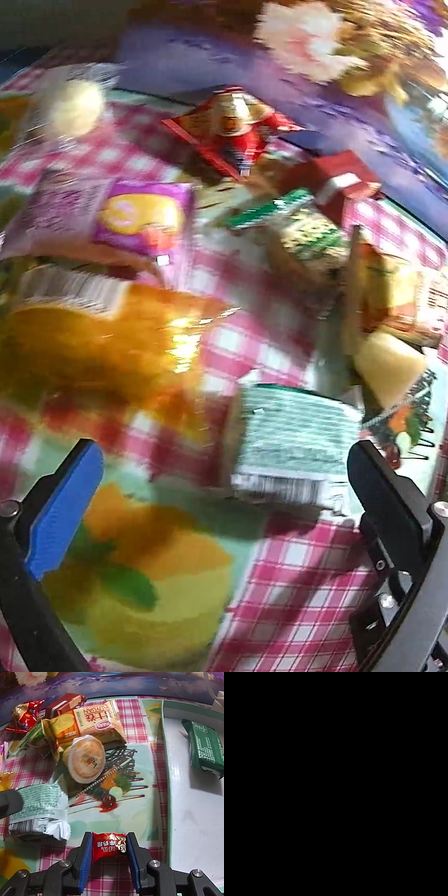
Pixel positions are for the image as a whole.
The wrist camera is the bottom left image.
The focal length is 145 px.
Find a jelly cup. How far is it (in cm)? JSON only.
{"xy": [85, 759], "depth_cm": 14.1}
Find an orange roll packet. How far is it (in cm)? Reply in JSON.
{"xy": [89, 724], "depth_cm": 14.9}
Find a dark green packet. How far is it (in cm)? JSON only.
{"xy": [207, 750], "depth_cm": 12.3}
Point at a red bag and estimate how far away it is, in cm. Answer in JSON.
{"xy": [25, 714], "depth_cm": 20.9}
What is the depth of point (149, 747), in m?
0.17
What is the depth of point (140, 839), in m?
0.13
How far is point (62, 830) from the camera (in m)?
0.13
